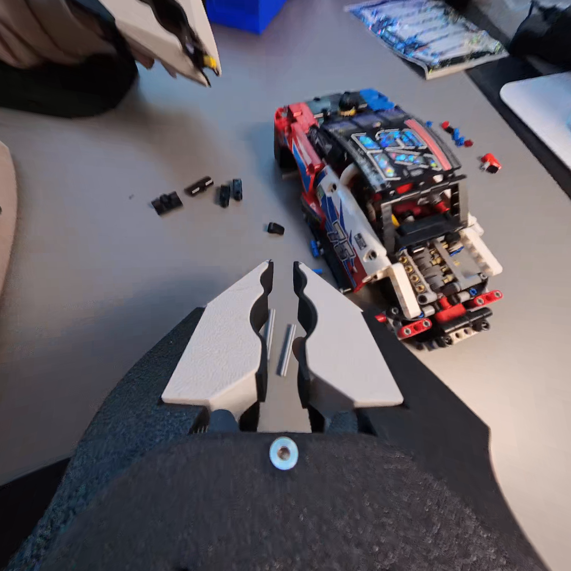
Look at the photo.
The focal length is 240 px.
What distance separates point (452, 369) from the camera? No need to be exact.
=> Roughly 0.19 m.
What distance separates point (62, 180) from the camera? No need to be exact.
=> Roughly 0.23 m.
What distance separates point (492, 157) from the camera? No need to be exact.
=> Roughly 0.26 m.
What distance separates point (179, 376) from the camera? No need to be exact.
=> Roughly 0.07 m.
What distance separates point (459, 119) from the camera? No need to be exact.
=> Roughly 0.29 m.
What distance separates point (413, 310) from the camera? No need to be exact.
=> Roughly 0.16 m.
